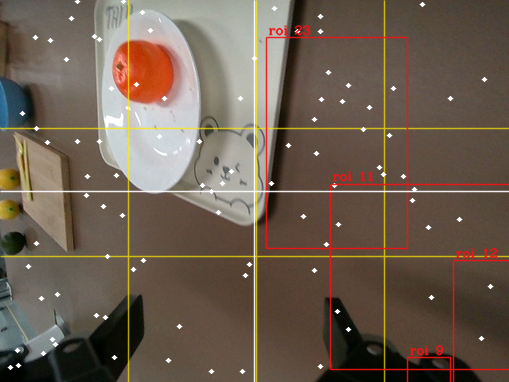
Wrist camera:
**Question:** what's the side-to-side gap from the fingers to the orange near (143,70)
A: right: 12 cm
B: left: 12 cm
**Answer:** B

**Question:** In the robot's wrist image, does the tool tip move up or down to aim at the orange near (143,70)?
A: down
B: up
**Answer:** B

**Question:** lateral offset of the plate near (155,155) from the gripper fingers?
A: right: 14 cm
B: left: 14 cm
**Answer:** B

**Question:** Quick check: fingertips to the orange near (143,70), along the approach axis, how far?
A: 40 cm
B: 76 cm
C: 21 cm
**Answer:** C

